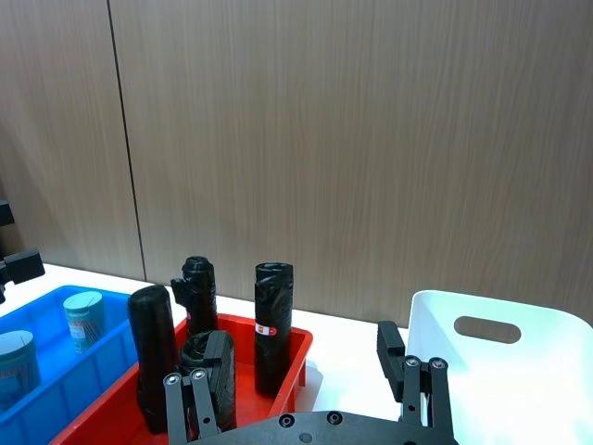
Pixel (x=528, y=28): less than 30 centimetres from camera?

nope

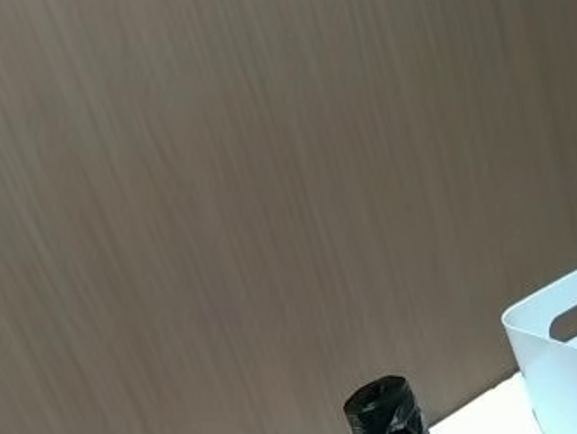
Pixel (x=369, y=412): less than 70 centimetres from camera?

yep

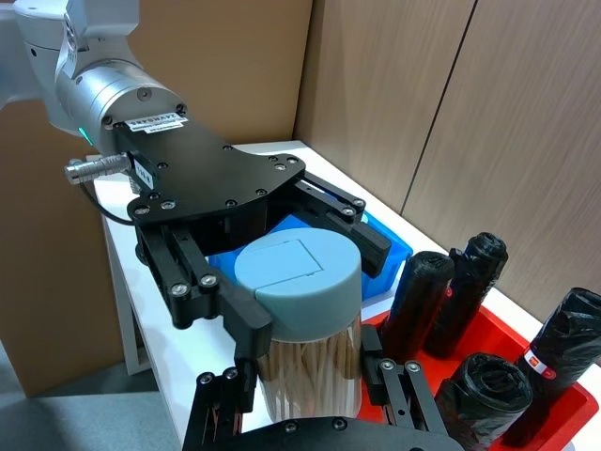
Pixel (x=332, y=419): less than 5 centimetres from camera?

nope

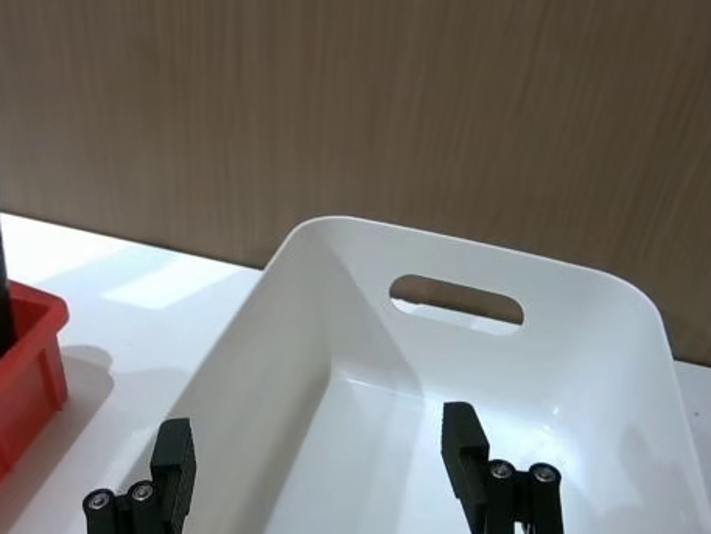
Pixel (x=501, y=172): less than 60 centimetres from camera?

yep

